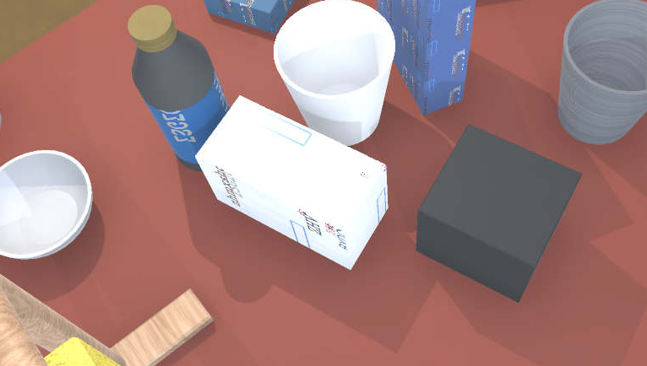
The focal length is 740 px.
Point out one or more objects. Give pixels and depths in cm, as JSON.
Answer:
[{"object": "cup", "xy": [618, 61], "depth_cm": 59.9}, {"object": "box", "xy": [493, 211], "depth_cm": 50.2}]

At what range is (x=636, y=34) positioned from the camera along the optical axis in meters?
0.57

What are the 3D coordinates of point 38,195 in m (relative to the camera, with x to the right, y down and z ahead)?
(-0.243, 0.010, 0.630)

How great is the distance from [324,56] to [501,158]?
0.602ft

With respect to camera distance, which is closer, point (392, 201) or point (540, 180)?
point (540, 180)

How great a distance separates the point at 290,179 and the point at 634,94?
0.818ft

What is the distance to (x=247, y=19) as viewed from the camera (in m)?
0.69

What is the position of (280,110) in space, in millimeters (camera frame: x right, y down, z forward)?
(-37, -64, 649)

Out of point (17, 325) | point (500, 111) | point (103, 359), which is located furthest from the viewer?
point (500, 111)

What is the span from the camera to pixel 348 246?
0.54 meters

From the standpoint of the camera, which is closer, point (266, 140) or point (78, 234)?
point (266, 140)

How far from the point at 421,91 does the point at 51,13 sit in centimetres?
126.7

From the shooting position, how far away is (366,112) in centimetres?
57.6

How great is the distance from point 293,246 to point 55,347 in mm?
204

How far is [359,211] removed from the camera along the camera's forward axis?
52.0 centimetres

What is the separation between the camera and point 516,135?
61.6 centimetres

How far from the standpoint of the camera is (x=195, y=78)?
52.7 cm

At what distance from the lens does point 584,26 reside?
565mm
